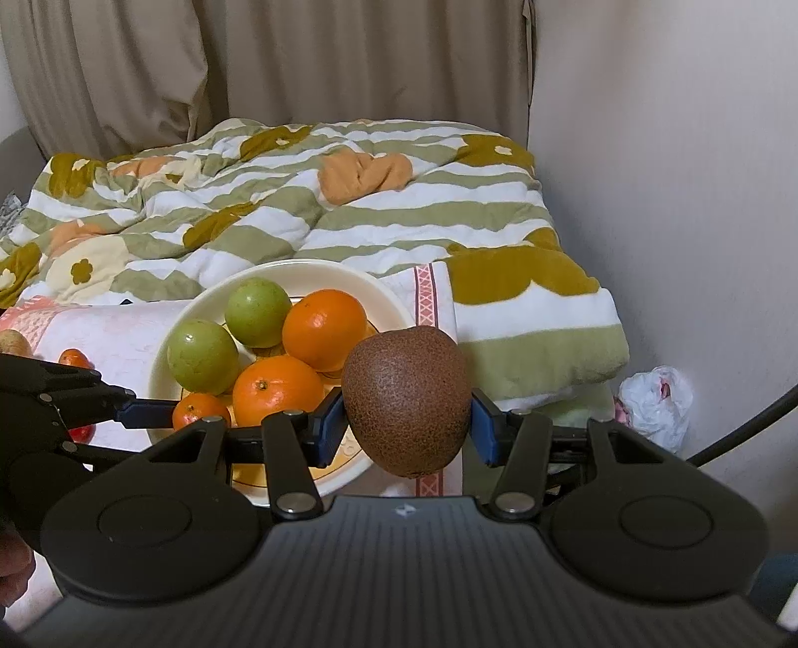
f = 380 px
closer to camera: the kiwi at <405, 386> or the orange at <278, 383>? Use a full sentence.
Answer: Of the kiwi at <405, 386> and the orange at <278, 383>, the lower depth value goes to the kiwi.
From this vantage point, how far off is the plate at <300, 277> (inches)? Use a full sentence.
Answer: In camera coordinates, the plate at <300, 277> has a depth of 12.0 inches.
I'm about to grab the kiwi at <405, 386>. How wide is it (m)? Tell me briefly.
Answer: Edge to edge, the kiwi at <405, 386> spans 0.044 metres.
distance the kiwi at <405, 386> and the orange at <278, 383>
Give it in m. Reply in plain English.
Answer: Straight-line distance, the kiwi at <405, 386> to the orange at <278, 383>: 0.111 metres.
